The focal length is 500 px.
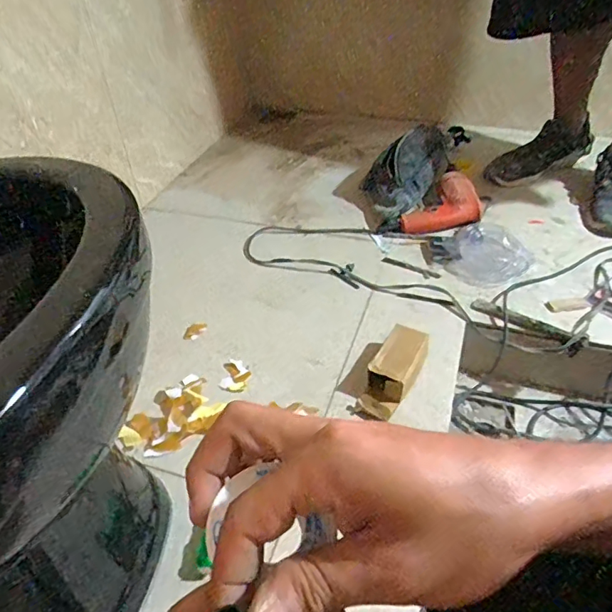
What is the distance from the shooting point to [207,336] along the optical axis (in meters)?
0.836

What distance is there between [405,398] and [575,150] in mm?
834

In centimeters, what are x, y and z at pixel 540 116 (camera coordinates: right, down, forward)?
(55.4, -44.8, 118.6)

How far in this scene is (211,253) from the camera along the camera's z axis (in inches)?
40.75

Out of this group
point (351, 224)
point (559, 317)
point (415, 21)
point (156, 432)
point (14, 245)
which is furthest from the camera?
point (415, 21)

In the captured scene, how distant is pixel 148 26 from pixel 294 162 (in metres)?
0.450

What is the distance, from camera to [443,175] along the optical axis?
1.080 meters

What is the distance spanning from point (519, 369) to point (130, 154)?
0.928 metres

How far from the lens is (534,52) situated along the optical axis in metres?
1.087

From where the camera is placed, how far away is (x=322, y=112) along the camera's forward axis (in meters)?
1.592

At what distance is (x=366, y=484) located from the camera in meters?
0.172

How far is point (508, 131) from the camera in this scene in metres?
1.278

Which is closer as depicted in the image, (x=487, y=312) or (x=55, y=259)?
(x=55, y=259)

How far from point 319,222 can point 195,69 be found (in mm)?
573

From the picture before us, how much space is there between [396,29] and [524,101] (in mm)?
409

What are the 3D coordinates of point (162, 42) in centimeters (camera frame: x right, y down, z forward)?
(-33.8, -62.2, 118.5)

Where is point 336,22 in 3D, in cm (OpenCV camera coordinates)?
(8.5, -80.1, 141.8)

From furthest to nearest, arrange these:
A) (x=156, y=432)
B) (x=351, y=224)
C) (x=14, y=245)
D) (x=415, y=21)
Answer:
(x=415, y=21), (x=351, y=224), (x=156, y=432), (x=14, y=245)

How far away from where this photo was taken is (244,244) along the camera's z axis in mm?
1036

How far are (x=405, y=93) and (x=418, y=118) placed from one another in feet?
0.255

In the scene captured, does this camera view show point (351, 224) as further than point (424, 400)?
Yes

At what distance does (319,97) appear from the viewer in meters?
1.568

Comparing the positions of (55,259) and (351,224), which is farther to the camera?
(351,224)
